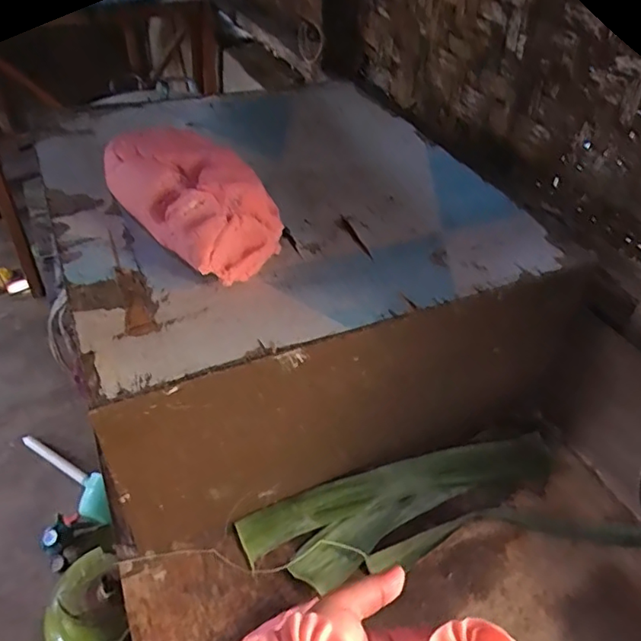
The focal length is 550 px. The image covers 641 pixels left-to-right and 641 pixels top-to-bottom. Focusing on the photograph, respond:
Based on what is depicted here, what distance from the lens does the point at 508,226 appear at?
24.85 inches

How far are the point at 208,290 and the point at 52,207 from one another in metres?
0.251

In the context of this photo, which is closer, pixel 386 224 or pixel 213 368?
pixel 213 368

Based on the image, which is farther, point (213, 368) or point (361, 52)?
point (361, 52)

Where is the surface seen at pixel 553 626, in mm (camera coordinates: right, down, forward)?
(229, 300, 544)

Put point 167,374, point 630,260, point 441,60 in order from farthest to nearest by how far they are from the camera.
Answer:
point 441,60 > point 630,260 > point 167,374

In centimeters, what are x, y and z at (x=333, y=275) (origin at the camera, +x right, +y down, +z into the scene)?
(1.3, -4.5, 55.8)

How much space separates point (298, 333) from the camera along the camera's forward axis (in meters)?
0.485

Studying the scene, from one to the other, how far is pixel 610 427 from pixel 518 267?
25.8 centimetres

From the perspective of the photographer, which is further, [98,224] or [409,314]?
[98,224]

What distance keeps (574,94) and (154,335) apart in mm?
676

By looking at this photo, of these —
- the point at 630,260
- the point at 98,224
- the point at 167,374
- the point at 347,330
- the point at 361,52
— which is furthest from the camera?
the point at 361,52

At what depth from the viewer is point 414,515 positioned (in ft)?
2.024

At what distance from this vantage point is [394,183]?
71.4 centimetres

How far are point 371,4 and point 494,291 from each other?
0.864 m

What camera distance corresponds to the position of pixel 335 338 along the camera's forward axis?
0.487 m

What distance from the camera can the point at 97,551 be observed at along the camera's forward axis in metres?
1.153

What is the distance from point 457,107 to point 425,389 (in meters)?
0.629

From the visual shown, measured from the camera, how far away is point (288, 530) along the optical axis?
1.972ft

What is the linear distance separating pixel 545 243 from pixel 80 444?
5.028 ft

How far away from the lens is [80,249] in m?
0.564

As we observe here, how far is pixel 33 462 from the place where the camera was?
150.7 centimetres

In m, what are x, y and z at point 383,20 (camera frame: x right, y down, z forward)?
(0.130, -0.618, 1.144)
